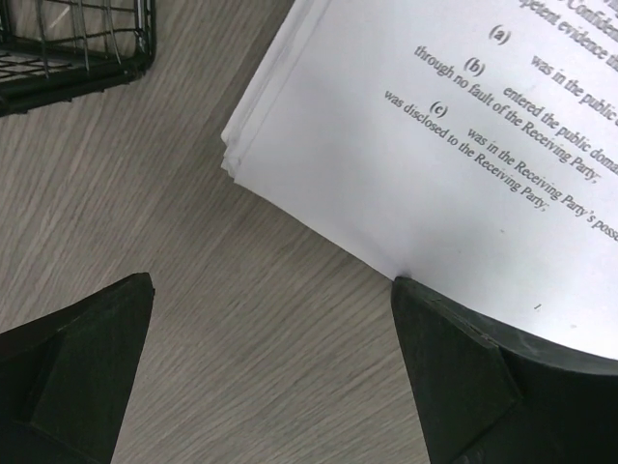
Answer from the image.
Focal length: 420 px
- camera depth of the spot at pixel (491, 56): 112 millimetres.
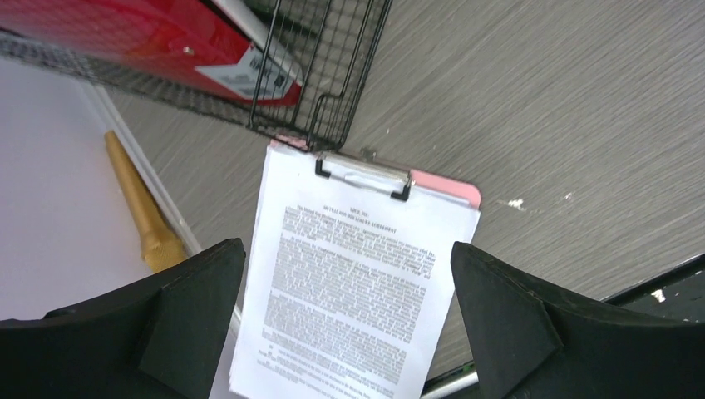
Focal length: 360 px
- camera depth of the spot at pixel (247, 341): 423 millimetres.
